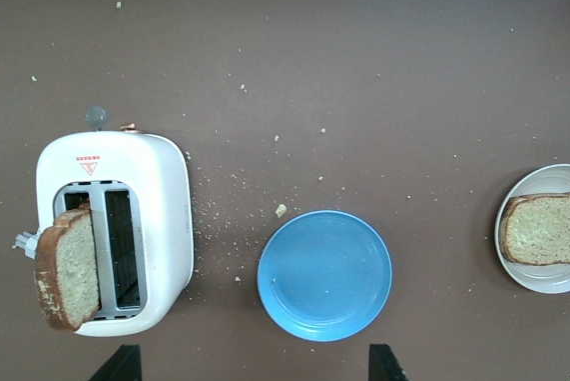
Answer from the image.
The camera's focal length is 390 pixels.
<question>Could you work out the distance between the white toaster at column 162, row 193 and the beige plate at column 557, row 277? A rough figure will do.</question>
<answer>About 601mm</answer>
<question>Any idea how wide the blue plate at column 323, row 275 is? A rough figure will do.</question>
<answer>About 200mm</answer>
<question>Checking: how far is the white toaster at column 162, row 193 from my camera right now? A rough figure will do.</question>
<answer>About 416mm</answer>
